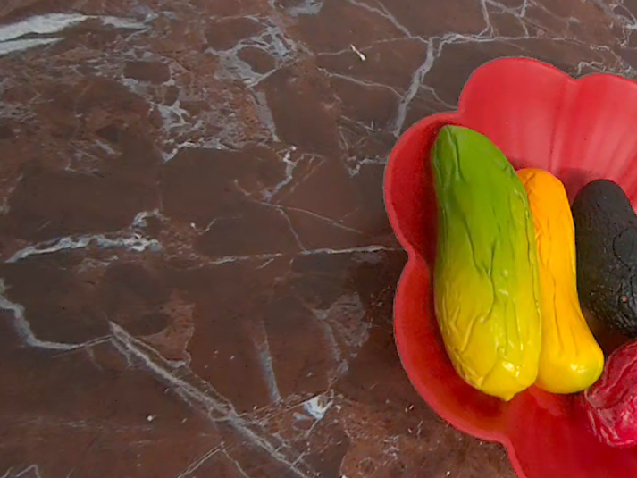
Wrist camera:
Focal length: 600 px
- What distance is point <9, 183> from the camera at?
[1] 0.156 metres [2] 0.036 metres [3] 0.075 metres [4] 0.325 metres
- 4
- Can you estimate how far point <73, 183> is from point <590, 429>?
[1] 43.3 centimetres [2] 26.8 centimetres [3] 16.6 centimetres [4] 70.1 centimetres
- 2
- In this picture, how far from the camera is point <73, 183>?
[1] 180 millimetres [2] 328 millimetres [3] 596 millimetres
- 2
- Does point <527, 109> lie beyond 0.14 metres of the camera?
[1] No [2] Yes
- 2
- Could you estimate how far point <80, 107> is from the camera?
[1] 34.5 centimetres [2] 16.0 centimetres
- 1
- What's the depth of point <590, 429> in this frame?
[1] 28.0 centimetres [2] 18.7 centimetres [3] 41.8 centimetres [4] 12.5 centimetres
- 1
